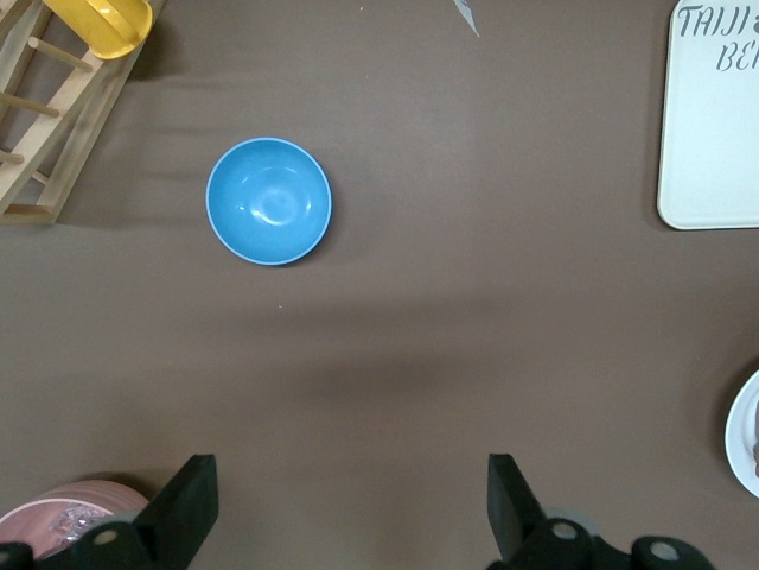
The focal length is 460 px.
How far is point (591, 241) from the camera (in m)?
0.56
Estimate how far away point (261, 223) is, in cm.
54.0
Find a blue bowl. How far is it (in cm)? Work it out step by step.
Pixel: (267, 192)
Endpoints: (269, 138), (269, 264)
Size in the image = 264 - 138 = 126 px
Real size ≈ 13.9 cm
Depth = focal length × real size / size in the image = 460 × 13.9 / 126 = 50.7 cm
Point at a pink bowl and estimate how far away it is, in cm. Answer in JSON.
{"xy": [27, 523], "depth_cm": 58.1}
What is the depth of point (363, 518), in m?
0.62
